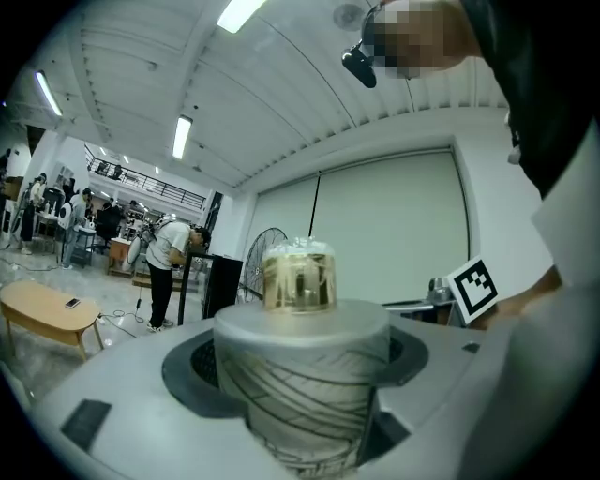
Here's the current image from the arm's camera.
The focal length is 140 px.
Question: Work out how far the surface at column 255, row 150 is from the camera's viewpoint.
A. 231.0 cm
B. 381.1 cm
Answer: A.

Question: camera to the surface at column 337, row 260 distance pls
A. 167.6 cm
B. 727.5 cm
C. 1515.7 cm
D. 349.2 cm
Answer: A.

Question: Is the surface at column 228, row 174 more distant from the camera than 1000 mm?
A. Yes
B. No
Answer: A.

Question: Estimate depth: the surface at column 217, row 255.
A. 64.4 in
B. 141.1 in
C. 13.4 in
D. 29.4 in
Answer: A.

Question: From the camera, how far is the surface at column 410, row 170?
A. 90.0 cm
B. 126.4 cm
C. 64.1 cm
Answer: B.

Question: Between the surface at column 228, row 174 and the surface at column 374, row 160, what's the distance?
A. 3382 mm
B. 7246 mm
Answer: A.

